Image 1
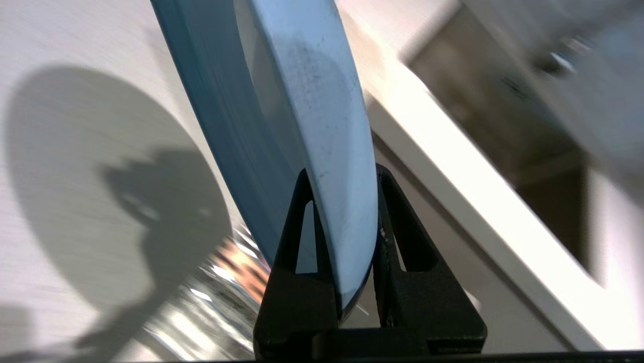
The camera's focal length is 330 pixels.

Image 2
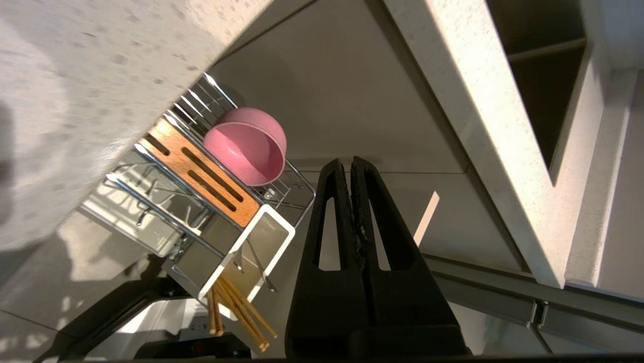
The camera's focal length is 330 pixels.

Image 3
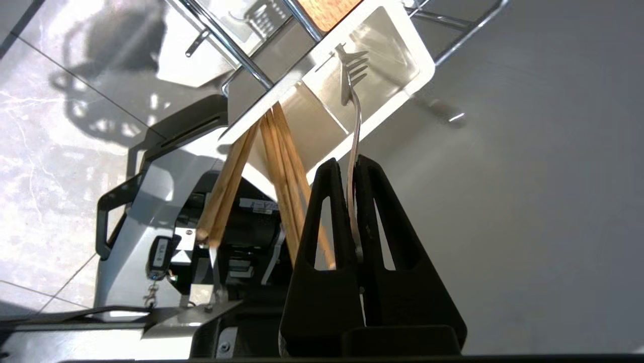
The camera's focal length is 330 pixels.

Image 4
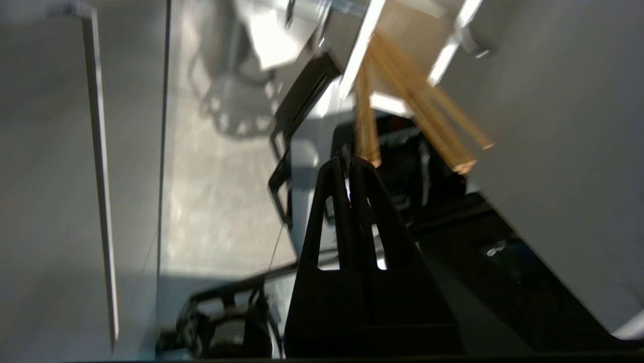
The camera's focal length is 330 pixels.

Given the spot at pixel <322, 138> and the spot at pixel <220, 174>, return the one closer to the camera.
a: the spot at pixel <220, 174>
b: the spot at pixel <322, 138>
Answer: b
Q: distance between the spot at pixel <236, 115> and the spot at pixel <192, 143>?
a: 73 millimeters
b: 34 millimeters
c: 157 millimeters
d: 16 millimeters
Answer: c
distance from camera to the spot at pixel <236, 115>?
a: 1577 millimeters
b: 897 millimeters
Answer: b
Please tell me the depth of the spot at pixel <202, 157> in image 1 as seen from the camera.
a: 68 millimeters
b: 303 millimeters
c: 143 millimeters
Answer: b
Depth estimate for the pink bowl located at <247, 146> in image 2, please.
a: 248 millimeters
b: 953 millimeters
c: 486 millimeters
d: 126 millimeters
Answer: c
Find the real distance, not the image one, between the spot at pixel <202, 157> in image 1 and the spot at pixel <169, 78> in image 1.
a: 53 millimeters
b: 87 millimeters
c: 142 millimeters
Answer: b
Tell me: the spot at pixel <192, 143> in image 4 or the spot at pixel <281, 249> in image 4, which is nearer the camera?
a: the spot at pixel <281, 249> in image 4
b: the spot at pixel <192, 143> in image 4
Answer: b
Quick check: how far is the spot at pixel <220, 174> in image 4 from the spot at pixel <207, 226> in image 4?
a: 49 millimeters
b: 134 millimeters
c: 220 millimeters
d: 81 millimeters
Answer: c
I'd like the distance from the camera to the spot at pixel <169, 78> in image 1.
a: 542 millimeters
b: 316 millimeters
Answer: b
